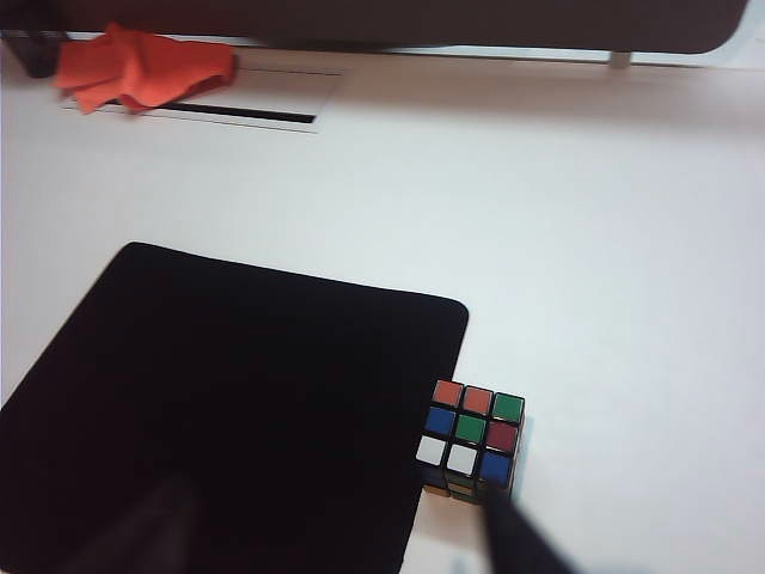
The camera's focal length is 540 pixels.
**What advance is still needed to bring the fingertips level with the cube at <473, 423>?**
179 mm

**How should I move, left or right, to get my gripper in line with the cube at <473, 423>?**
Right

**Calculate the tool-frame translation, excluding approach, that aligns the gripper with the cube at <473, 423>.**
57 mm to the right; 165 mm down

